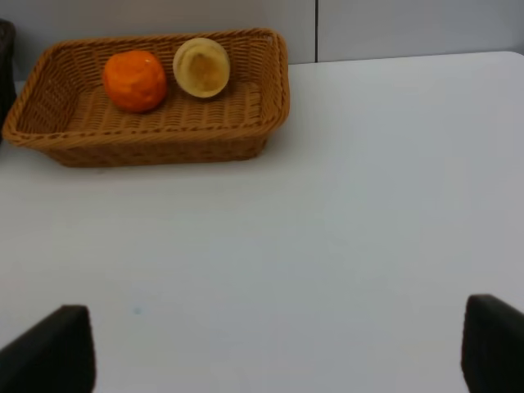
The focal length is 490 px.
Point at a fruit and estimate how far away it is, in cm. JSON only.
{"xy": [135, 83], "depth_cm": 54.7}
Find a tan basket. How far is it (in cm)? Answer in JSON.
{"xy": [62, 116], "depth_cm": 58.0}
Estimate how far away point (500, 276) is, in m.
0.413
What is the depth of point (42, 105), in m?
0.548
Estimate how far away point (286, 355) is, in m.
0.377
